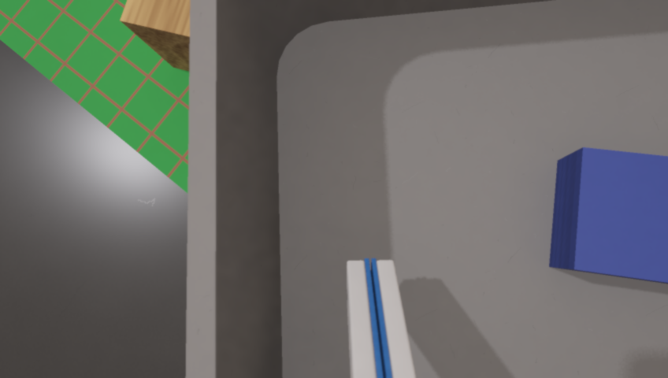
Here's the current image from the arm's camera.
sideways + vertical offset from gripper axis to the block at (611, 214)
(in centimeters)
right 6.2, up 1.5

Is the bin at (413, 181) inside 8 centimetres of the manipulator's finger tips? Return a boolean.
True

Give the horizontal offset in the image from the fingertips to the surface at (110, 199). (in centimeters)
left 8.7

